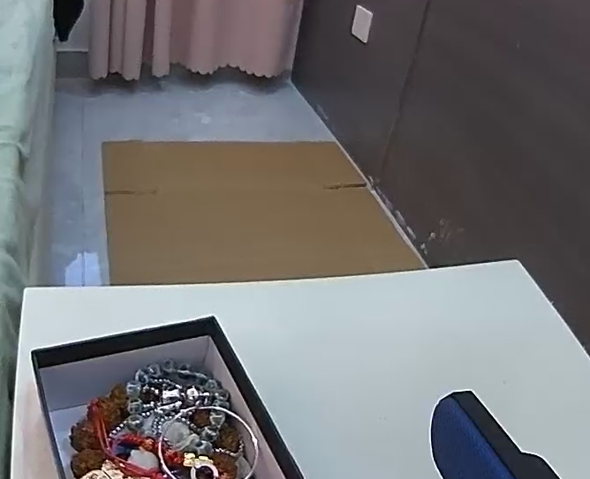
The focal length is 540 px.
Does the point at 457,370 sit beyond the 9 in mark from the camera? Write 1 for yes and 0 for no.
1
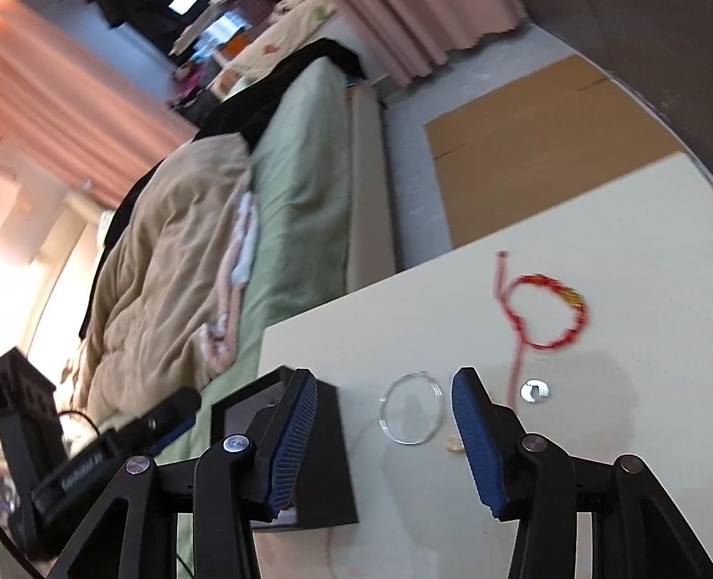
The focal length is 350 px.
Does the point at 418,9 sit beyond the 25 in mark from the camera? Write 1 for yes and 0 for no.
1
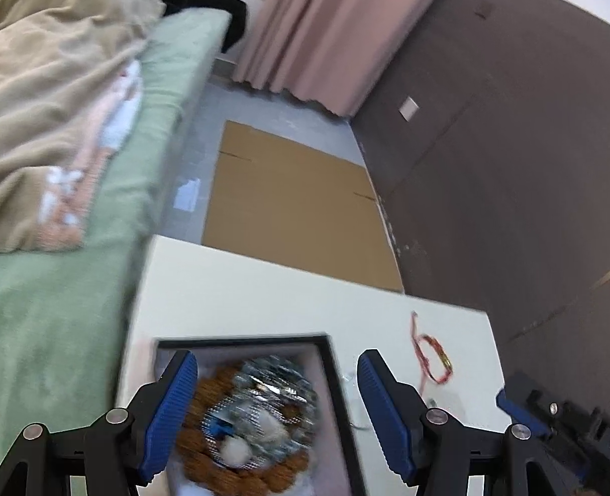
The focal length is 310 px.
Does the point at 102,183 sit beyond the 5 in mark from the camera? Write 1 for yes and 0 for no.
1
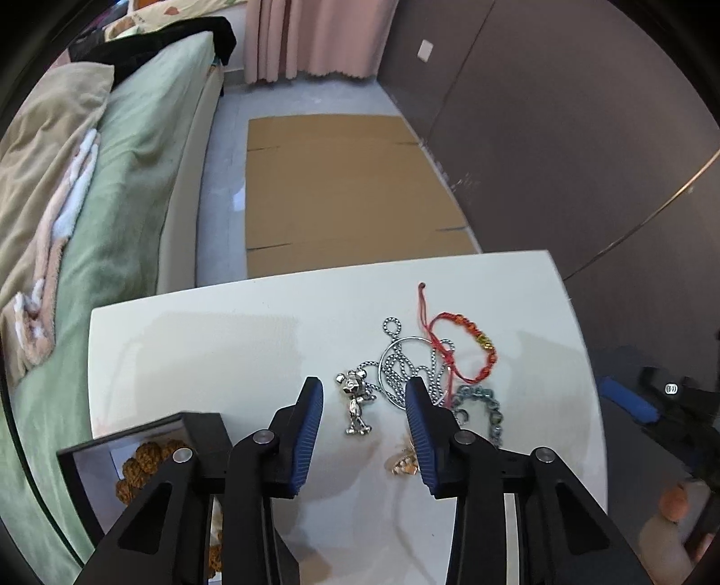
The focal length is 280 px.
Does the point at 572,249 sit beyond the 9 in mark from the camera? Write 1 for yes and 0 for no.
1
